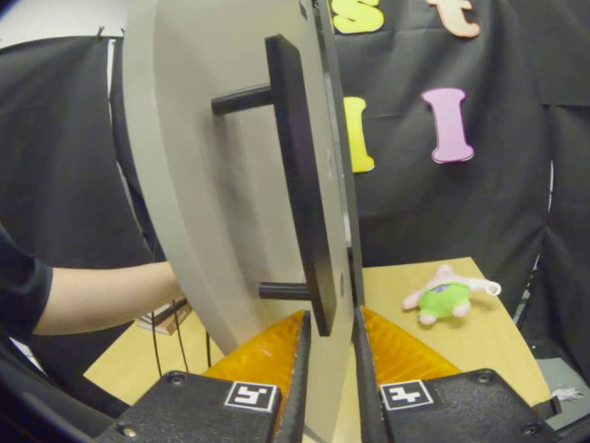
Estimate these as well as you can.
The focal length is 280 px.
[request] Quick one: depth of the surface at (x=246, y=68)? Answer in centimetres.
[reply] 13.3 centimetres
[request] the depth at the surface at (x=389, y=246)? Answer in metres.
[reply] 0.951 metres
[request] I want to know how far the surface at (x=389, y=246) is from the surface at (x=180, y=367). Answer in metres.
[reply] 0.816 metres
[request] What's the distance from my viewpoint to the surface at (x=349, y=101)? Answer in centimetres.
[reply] 82.3 centimetres
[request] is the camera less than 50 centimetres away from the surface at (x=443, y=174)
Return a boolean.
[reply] False
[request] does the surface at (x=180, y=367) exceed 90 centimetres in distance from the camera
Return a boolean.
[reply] False
